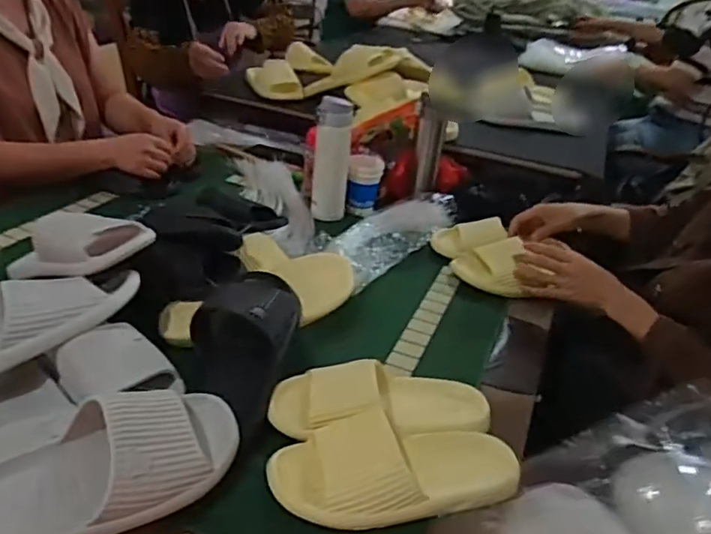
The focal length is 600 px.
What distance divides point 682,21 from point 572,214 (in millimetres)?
367

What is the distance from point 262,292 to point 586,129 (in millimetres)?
1086

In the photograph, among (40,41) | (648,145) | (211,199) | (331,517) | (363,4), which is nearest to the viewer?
(331,517)

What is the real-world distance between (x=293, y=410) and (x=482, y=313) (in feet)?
1.216

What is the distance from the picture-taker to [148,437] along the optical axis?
53.5 cm

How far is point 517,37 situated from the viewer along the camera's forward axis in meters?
2.619

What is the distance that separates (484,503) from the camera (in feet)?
2.015

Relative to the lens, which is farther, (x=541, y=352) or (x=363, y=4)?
(x=363, y=4)

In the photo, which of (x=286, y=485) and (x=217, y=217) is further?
(x=217, y=217)

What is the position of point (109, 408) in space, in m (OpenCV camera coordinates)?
(-0.216, 0.124, 0.531)

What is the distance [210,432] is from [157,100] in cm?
165.3

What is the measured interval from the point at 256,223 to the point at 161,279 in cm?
22.4

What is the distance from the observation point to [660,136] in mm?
2174

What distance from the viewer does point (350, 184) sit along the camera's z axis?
3.898 ft

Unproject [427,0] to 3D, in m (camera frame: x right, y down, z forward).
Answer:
(0.311, -1.144, 2.594)

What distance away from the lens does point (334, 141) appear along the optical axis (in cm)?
110.7

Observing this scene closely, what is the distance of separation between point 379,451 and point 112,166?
2.671ft

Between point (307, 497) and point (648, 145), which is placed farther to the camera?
point (648, 145)

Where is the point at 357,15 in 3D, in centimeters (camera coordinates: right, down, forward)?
(0.8, -109.6, 263.2)

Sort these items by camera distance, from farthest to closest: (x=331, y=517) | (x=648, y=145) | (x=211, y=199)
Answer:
(x=648, y=145) > (x=211, y=199) > (x=331, y=517)

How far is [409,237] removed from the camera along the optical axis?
1.113 metres

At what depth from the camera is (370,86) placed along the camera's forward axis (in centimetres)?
140.8

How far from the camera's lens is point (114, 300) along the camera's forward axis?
2.258 ft
